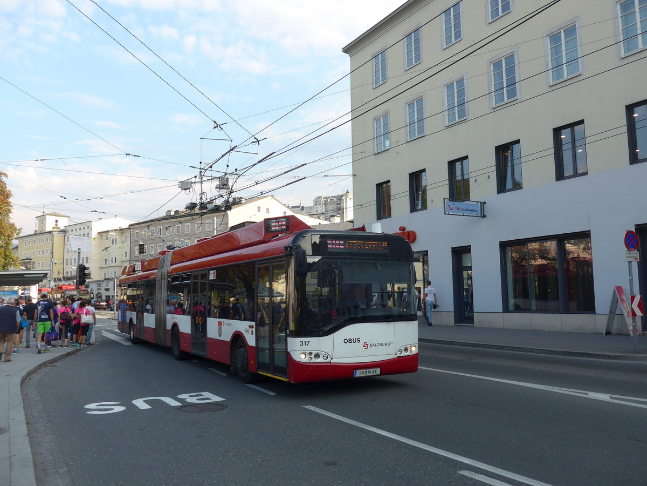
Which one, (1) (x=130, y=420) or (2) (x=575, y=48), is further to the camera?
(2) (x=575, y=48)

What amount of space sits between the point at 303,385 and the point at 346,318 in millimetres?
2046

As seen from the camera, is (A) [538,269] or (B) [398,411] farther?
(A) [538,269]

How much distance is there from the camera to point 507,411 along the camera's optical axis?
7.10m

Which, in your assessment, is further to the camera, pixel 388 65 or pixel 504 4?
pixel 388 65

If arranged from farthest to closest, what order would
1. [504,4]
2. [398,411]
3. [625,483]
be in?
1. [504,4]
2. [398,411]
3. [625,483]

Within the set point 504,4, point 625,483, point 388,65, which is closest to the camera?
point 625,483

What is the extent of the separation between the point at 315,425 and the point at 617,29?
16.4m

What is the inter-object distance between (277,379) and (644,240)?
12439mm

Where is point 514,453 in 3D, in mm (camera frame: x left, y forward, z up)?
(-1866, 5281, -2062)

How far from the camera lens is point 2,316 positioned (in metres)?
13.8

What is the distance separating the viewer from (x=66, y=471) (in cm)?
528

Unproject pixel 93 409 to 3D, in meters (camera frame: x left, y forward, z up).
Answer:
(3.51, 8.21, -2.52)

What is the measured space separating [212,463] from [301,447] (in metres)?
0.95

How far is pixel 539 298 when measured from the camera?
19.4 m

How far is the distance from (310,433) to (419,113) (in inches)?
824

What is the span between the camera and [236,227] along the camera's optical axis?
1265cm

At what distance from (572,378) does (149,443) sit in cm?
736

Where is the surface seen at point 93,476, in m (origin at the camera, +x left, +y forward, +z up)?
(2.17, 5.10, -2.20)

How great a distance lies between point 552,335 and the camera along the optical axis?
17219mm

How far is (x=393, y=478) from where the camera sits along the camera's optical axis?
4.69 meters

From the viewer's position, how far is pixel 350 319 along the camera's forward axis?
8.41 m

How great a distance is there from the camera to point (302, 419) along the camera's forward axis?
705 centimetres
